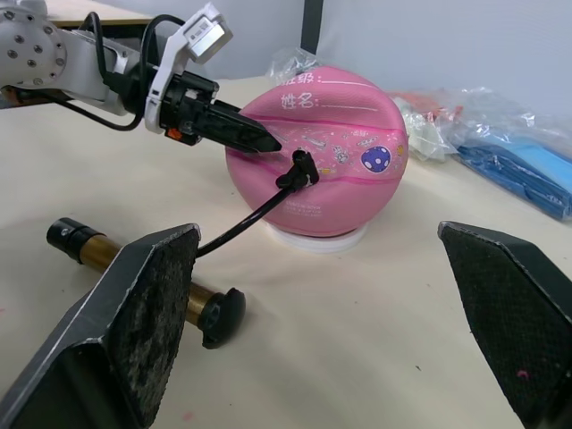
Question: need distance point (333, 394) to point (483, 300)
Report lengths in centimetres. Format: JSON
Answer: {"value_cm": 17.1}

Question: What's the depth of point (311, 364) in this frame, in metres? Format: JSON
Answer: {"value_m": 0.238}

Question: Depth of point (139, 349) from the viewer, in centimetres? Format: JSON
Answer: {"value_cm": 6.4}

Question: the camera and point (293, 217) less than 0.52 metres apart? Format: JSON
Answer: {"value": true}

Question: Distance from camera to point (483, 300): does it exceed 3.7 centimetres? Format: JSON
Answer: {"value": true}

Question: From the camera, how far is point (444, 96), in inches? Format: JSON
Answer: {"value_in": 25.5}

